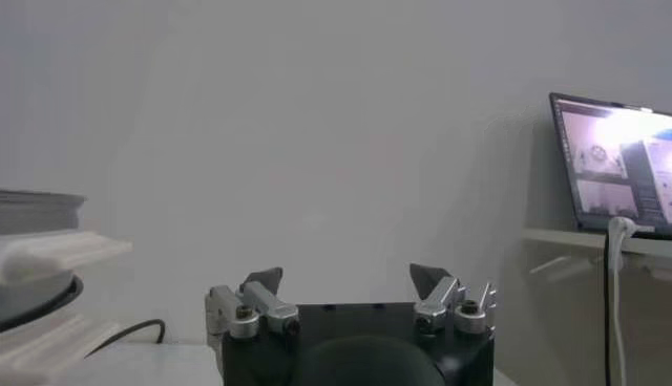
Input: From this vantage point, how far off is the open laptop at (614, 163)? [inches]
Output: 22.9 in, roughly.
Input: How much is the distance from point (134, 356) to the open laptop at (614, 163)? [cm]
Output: Looks like 80.9 cm.
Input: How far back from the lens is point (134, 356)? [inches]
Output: Depth: 18.7 in.
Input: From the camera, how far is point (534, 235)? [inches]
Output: 21.9 in.
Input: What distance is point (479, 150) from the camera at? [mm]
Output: That's 598 mm.
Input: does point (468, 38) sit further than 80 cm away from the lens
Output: Nope.
